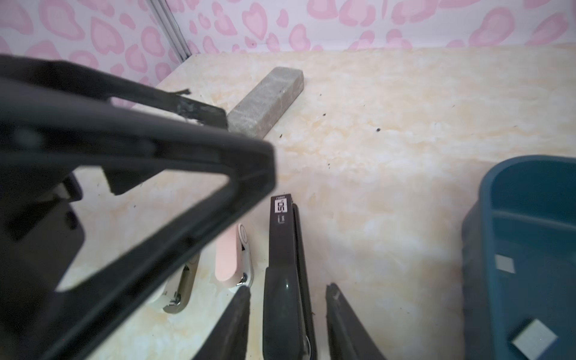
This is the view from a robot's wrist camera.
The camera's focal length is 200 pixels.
Now determine: the surface at column 139, row 220 or the pink stapler near column 229, row 259, which is farther from the camera? Use a full sentence. Of the surface at column 139, row 220 and the pink stapler near column 229, row 259, the more remote from the camera is the surface at column 139, row 220.
What's the range from the camera to the staples near column 505, row 263? I need it in centimeters. Use a full sentence. Measured from the camera, the staples near column 505, row 263 are 17.1 cm away.
How far does the camera sit from the black stapler near column 282, row 265? I need it in centimeters. Use a full sentence. Seen from the camera, the black stapler near column 282, row 265 lies at a depth of 16.5 cm.
